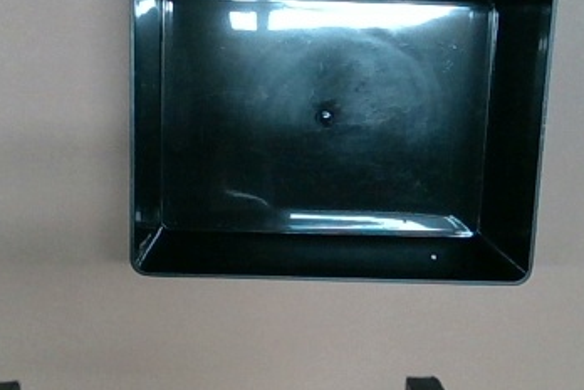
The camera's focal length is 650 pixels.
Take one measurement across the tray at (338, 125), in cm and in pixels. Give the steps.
Physical span: about 33.2 cm
Opposite edges: (131, 119), (540, 129)
Span in the image = sqrt((540 - 131)^2 + (129 - 119)^2) = 409 px
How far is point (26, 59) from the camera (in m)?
0.592
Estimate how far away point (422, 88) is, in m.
0.597
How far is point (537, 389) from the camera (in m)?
0.638
